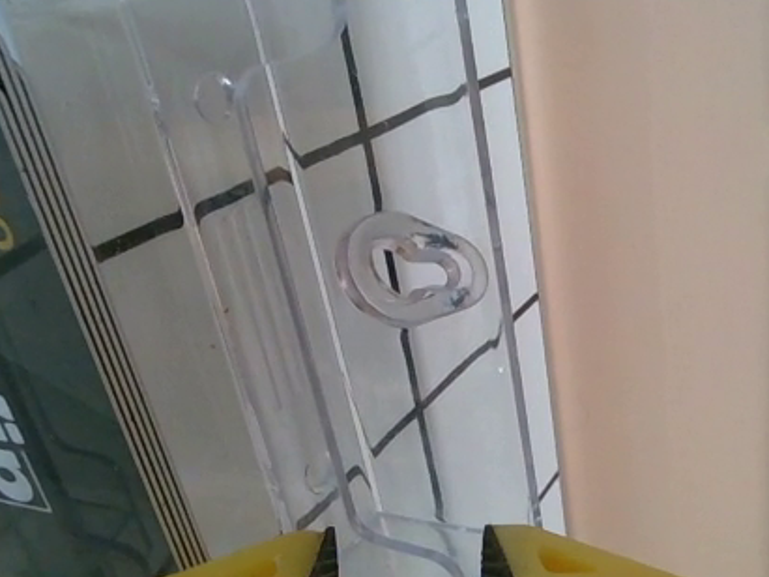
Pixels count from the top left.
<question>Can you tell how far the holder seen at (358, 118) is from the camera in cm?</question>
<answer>22.5 cm</answer>
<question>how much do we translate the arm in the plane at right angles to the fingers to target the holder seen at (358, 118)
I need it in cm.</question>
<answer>left by 1.4 cm, up by 2.0 cm</answer>
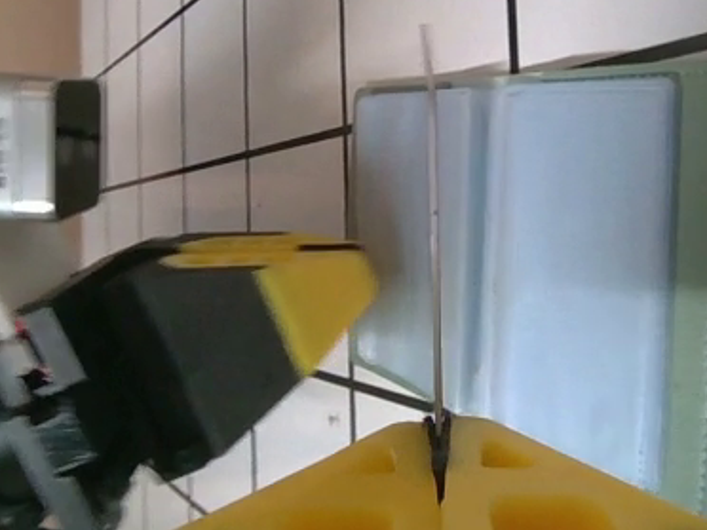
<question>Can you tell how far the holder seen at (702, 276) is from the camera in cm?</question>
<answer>16.1 cm</answer>
